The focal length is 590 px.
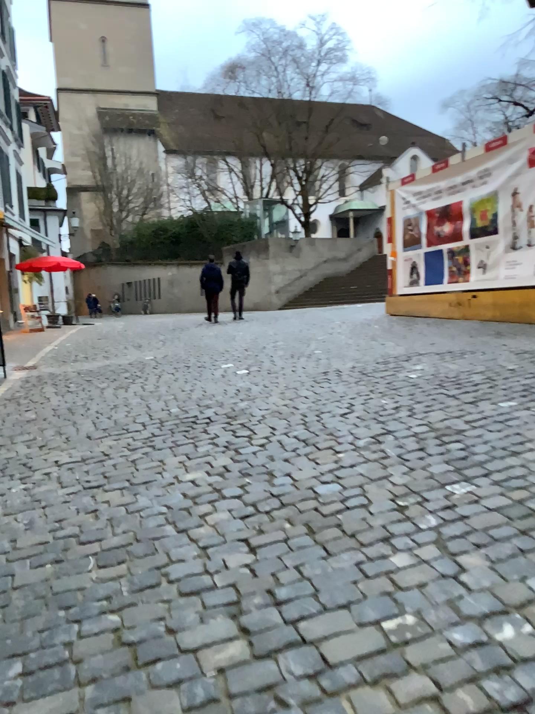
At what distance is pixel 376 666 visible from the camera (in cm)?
183

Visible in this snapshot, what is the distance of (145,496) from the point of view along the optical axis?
3.38 metres

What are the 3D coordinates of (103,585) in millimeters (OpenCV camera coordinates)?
(-681, 986, 2461)

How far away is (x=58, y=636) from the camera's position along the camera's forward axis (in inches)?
84.3

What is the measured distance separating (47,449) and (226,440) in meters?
1.40

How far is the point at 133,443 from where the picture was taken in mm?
4418

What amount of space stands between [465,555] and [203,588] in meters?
1.08

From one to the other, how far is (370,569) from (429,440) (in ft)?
5.19

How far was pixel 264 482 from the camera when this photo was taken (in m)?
3.41

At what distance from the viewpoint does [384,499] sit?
3.03 meters

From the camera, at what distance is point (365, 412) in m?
4.53

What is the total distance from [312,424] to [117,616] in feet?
7.89

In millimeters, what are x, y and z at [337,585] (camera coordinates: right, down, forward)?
(275, 919, 2293)

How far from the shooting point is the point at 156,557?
8.73 ft

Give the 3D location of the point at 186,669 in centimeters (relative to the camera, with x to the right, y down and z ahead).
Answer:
(-26, 103, 190)

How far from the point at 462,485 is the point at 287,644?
1.51 metres

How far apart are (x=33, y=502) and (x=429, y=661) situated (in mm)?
2480

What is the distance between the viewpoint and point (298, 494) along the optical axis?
126 inches
